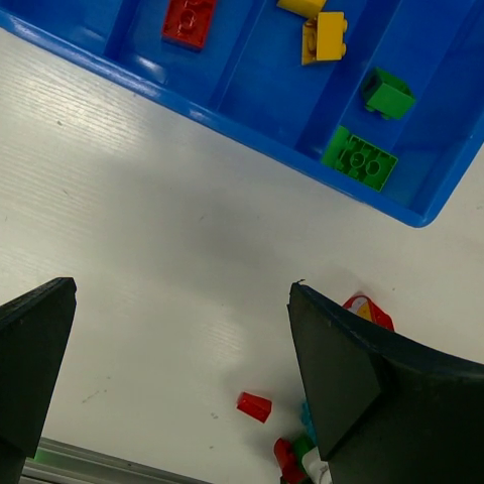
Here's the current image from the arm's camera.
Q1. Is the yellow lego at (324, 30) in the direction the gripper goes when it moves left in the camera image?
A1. no

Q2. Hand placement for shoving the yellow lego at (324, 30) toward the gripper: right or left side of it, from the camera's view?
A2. right

